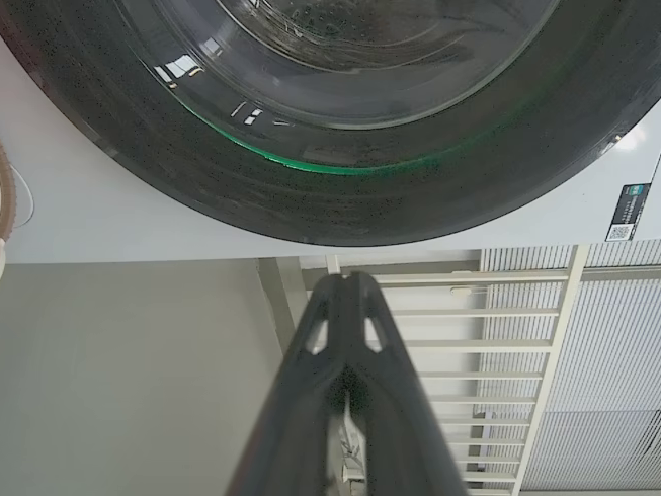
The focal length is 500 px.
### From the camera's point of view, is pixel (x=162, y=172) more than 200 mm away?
Yes.

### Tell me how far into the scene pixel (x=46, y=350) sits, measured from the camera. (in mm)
692 mm.

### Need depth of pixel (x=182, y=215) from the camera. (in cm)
It's 47.6 cm away.

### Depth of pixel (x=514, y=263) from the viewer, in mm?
Depth: 1661 mm.

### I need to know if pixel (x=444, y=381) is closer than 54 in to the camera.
No.

